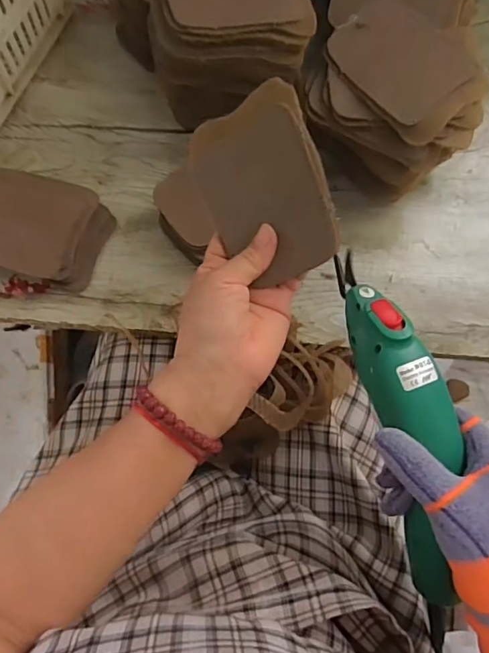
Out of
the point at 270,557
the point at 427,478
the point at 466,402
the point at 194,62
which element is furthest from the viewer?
the point at 466,402

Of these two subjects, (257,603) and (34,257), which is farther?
(34,257)

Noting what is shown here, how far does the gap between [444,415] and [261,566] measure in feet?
0.507

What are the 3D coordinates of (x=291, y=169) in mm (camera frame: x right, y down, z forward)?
(31, -105, 334)

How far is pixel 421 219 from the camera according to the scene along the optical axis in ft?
1.637

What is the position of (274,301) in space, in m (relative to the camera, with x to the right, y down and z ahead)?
(0.021, -0.018, 0.360)

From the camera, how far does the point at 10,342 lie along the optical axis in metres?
0.968

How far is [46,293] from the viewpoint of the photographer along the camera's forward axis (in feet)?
1.522

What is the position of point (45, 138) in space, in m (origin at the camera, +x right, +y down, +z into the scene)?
(-0.209, -0.197, 0.518)

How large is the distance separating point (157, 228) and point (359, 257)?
0.199 metres

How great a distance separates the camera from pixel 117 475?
29.0 cm

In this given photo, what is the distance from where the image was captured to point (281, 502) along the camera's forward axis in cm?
44.7

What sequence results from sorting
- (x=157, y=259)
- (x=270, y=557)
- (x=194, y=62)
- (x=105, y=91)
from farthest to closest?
(x=105, y=91), (x=157, y=259), (x=194, y=62), (x=270, y=557)

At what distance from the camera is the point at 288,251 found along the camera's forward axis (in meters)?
0.349

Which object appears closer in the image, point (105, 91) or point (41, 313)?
point (41, 313)

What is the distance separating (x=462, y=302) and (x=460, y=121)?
162 mm

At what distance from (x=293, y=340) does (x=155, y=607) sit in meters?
0.237

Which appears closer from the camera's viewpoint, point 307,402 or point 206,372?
point 206,372

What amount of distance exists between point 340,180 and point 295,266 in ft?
0.666

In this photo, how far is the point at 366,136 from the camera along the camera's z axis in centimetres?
42.3

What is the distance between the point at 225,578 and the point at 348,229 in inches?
12.99

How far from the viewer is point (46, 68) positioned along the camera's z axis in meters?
0.540

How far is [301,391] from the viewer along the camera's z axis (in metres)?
0.439
